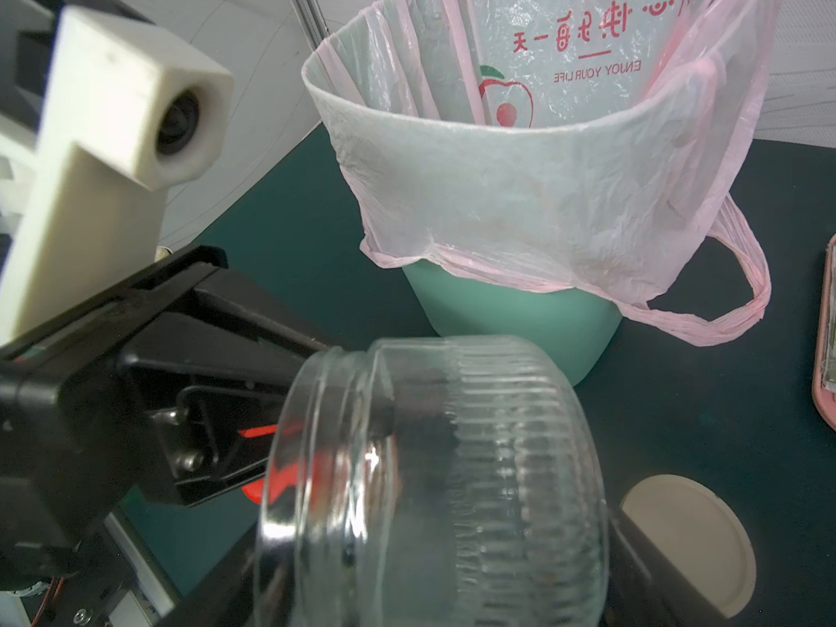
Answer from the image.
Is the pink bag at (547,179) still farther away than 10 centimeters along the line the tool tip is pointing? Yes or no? no
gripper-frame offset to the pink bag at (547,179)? 4.1 centimeters right, 6.8 centimeters up, 8.0 centimeters forward
